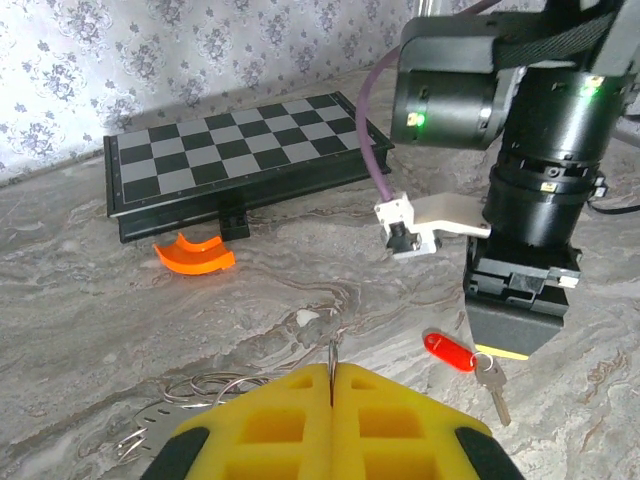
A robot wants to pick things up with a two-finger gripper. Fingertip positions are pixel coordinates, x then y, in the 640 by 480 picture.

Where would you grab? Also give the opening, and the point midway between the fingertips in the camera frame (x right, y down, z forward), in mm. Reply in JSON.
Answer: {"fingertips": [[169, 241], [218, 280]], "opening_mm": 86, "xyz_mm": [-143, 21, 424]}

